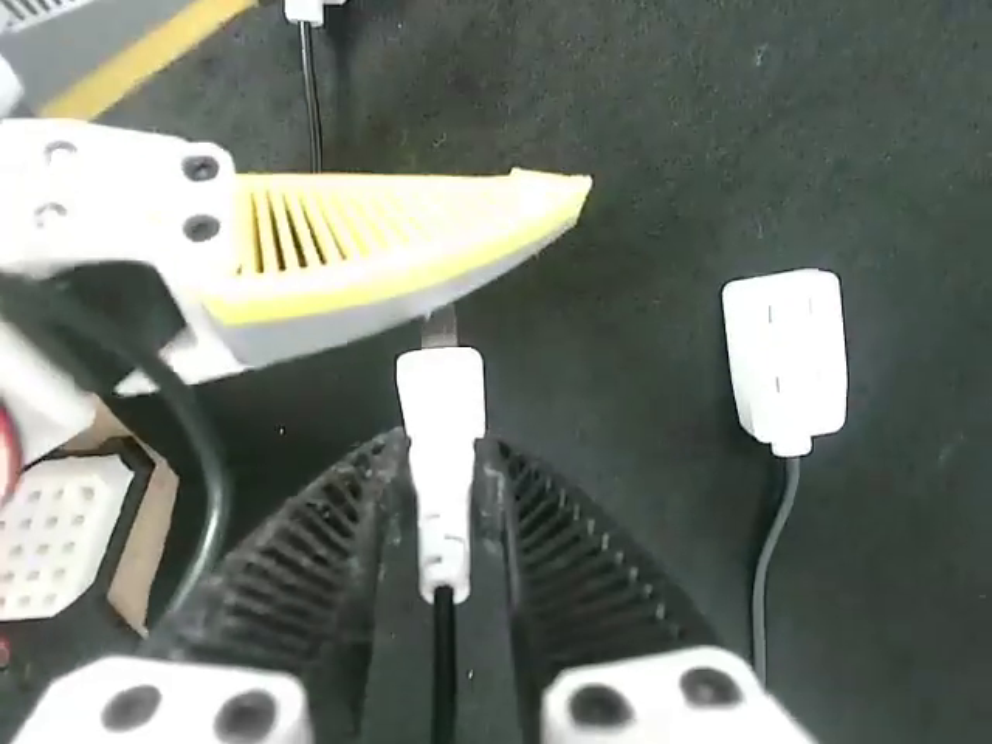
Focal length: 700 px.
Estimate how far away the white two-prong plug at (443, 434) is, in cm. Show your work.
Actual size ≈ 4.3 cm
Opposite edges: (439, 347), (451, 586)
Size in pixels = √((451 − 439)² + (586 − 347)²) = 239 px
Distance from the camera = focal length × actual size ÷ size in pixels = 700 × 4.3 ÷ 239 = 12.6 cm
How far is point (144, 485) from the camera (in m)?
0.246
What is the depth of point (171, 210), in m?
0.109
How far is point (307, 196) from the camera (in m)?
0.115
